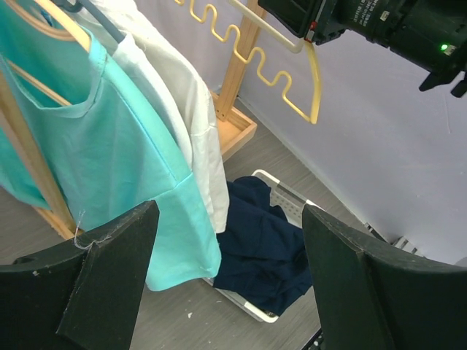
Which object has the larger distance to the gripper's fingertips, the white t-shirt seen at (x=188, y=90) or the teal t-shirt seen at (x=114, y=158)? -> the teal t-shirt
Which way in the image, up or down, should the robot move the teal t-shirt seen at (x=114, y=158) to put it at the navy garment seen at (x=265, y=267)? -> down
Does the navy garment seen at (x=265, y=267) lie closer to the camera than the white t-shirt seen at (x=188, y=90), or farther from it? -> farther
